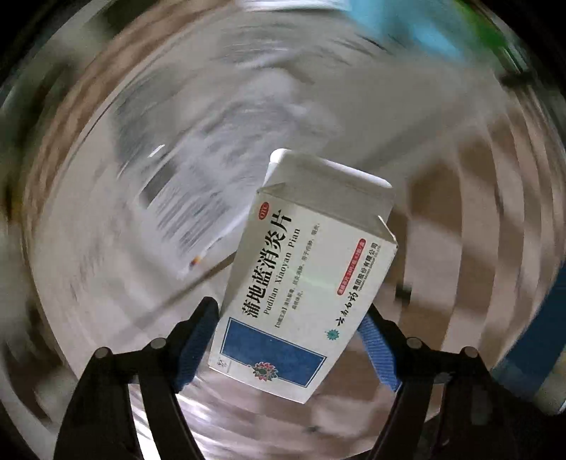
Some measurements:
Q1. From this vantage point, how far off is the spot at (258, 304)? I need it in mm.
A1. 90

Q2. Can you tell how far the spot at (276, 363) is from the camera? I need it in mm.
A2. 95

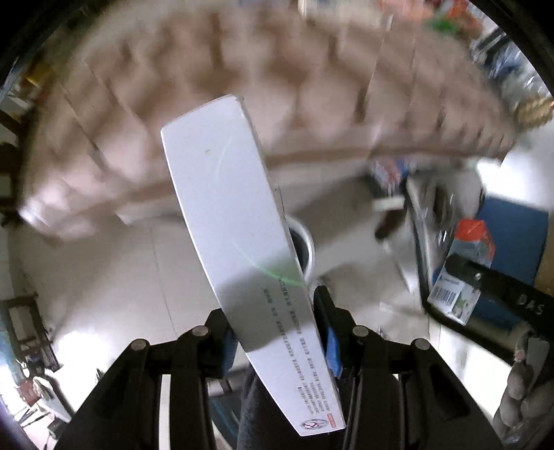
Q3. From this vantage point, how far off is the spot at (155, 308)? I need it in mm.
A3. 818

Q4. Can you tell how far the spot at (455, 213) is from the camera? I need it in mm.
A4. 447

